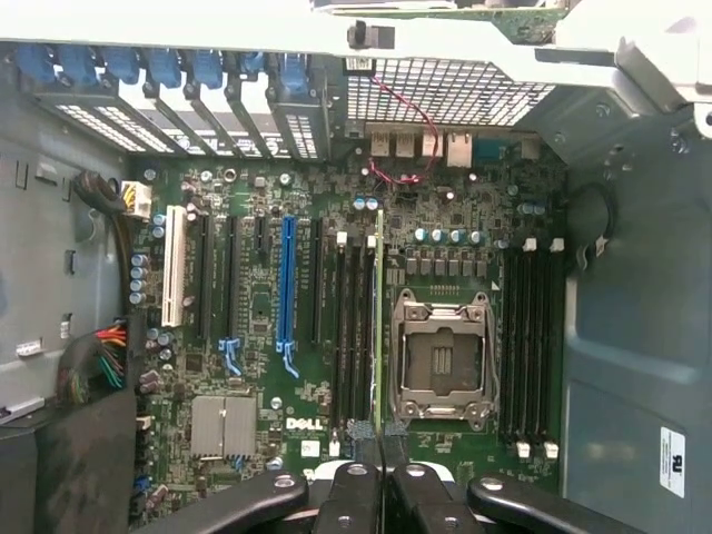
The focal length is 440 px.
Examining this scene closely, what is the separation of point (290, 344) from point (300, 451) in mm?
81

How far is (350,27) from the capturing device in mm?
177

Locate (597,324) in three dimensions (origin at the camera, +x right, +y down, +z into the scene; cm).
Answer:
(16.3, 3.5, 29.1)

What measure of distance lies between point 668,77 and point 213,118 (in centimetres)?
22.2

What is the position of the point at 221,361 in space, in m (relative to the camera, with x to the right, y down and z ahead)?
(-0.098, 0.065, 0.321)

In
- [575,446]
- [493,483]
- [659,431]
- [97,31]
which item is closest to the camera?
[493,483]

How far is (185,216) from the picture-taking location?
0.32 m

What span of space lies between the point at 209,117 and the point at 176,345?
6.59 inches

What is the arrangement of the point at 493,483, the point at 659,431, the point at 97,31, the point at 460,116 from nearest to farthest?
the point at 493,483, the point at 97,31, the point at 659,431, the point at 460,116

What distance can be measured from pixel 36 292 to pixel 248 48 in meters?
0.17

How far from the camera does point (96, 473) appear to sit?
0.817 ft

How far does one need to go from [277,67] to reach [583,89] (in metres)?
0.15

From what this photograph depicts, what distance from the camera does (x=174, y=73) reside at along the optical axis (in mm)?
207

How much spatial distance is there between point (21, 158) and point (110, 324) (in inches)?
5.06

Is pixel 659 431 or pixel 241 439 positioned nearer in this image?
pixel 659 431

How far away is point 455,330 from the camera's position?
1.041 ft

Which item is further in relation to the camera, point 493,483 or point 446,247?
point 446,247

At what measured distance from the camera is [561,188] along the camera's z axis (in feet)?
1.08

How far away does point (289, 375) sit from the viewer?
321 millimetres

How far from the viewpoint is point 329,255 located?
324 mm

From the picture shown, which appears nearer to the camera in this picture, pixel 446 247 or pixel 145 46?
pixel 145 46

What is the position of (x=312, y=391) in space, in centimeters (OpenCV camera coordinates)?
(-3.2, 8.7, 32.2)

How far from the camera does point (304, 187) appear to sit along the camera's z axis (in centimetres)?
32.6
